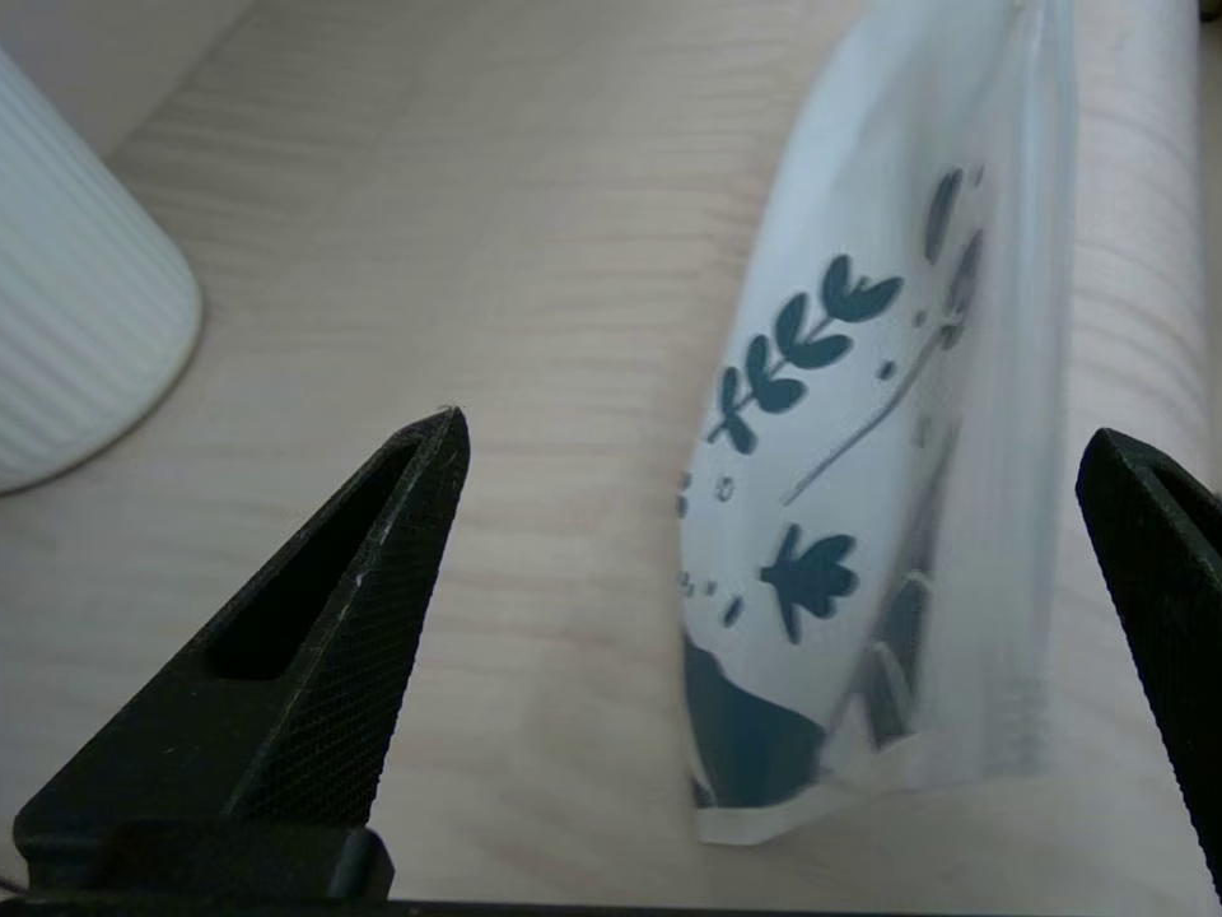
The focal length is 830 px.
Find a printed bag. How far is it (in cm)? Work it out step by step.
Position in the image: (873, 459)
Opposite edges: (701, 423), (1062, 421)
Size in pixels = √((1062 - 701)² + (423 - 421)²) = 361 px
True size ≈ 8.0 cm
Depth = focal length · true size / size in pixels = 830 · 8.0 / 361 = 18.4 cm
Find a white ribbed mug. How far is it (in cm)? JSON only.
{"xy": [15, 255], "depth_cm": 18.7}
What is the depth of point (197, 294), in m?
0.240
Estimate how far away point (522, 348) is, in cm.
21.6
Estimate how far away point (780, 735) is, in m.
0.152
